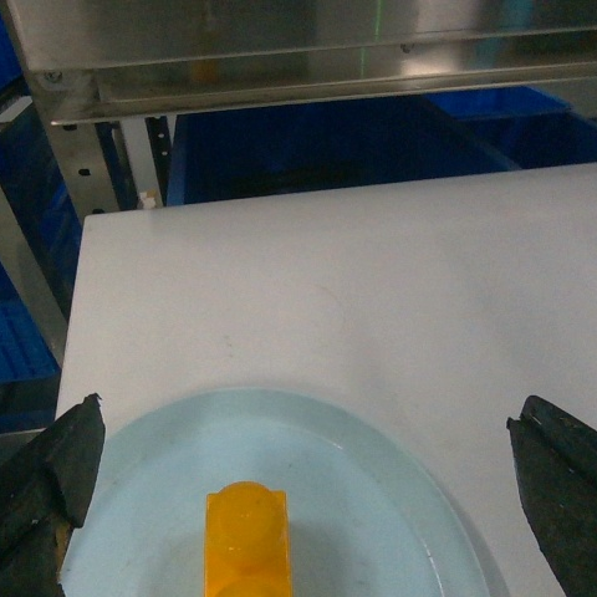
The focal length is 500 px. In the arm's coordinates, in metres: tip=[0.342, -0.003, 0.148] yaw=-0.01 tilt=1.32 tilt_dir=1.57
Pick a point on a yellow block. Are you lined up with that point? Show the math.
Yellow block: pixel (244, 541)
Going straight down, the gripper lands at: (301, 578)
Gap right in the picture ≈ -0.019 m
Gap up in the picture ≈ 0.009 m
Picture right, in the arm's axes = (cos(yaw), sin(yaw)) = (cos(-0.01), sin(-0.01)) = (1.000, -0.010)
Picture up, in the arm's axes = (-sin(yaw), cos(yaw)) = (0.010, 1.000)
Move = gap right * picture right + gap up * picture up = -0.019 * (1.000, -0.010) + 0.009 * (0.010, 1.000) = (-0.019, 0.009) m
New position = tip + move = (0.342, -0.003) + (-0.019, 0.009) = (0.323, 0.006) m
Distance to move = sqrt((-0.019)^2 + 0.009^2) = 0.021 m
Lined up (within 0.02 m)? 0.021 >= 0.02, so no
